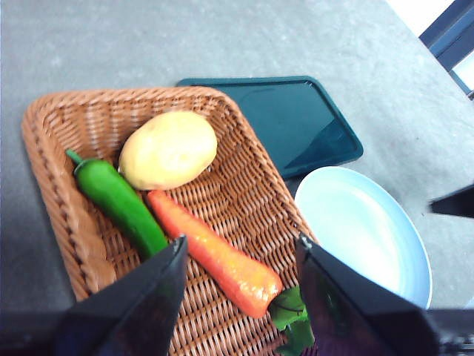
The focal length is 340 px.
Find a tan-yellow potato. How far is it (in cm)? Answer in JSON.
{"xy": [169, 150], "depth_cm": 27.9}
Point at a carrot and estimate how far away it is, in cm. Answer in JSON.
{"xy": [218, 254], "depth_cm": 27.6}
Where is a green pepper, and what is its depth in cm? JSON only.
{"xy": [118, 202], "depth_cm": 26.5}
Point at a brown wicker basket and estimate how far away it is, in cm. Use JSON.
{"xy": [244, 149], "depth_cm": 34.2}
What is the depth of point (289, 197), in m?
0.321
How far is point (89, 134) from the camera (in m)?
0.299
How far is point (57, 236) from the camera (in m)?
0.215
